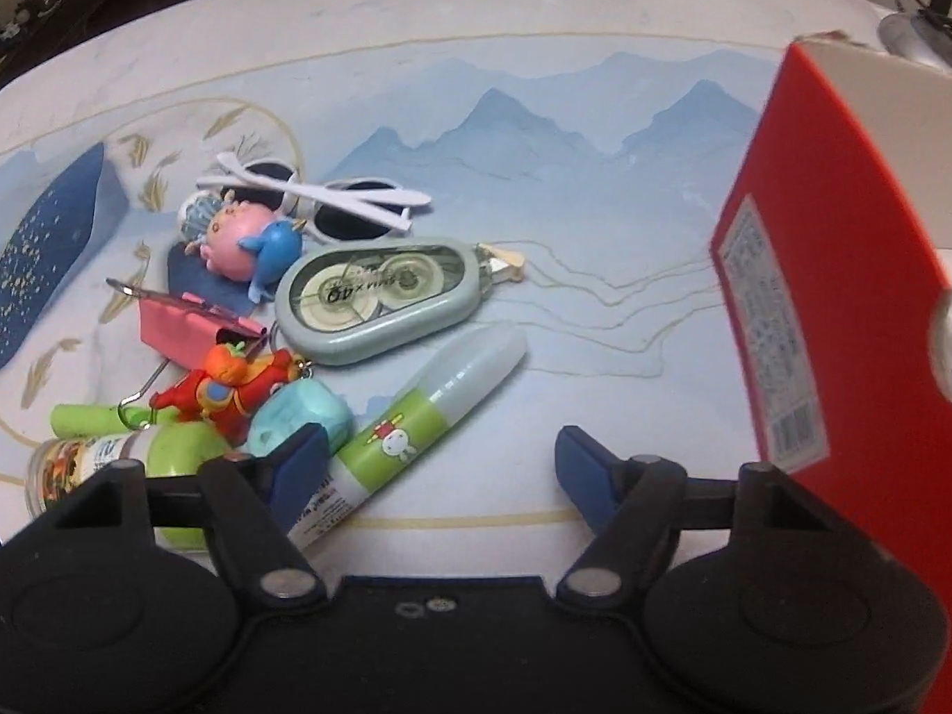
Toward which side of the image, left or right, must the red box seen at (871, 361) move to be horizontally centred? -> left
With respect to the red box seen at (871, 361), where is the green label in depth from the camera: farther or closer? -> farther
To get to the red box seen at (871, 361) in this view, which way must the green label slide, left or right? -> right
